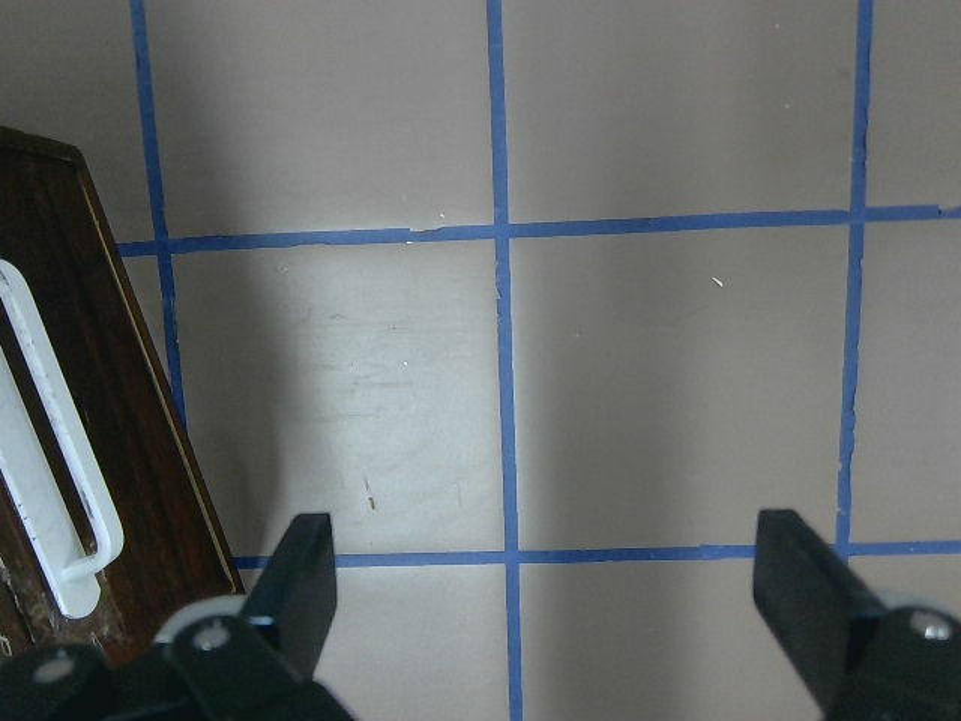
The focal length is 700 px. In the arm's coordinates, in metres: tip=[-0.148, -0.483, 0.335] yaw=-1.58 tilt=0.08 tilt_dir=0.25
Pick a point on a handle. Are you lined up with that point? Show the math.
Handle: pixel (68, 567)
Going straight down, the gripper lands at: (529, 349)
Offset right in the image ~ -0.233 m
Offset up in the image ~ -0.088 m
Image right, in the arm's axes = (cos(yaw), sin(yaw)) = (cos(-1.58), sin(-1.58)) = (-0.009, -1.000)
Image up, in the arm's axes = (-sin(yaw), cos(yaw)) = (1.000, -0.009)
Move = offset right * image right + offset up * image up = -0.233 * (-0.009, -1.000) + (-0.088) * (1.000, -0.009) = (-0.086, 0.234) m
Goal = tip + move = (-0.148, -0.483) + (-0.086, 0.234) = (-0.234, -0.249) m
Distance to move = sqrt((-0.086)**2 + 0.234**2) = 0.249 m
Lined up (within 0.02 m)? 0.249 >= 0.02, so no
